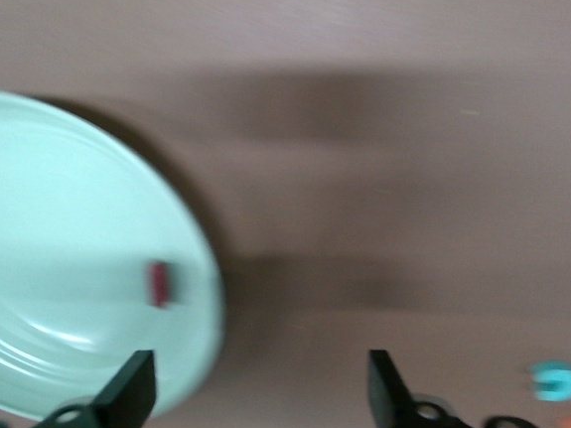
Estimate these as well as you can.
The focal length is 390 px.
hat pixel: Not in the image.
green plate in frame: Yes.
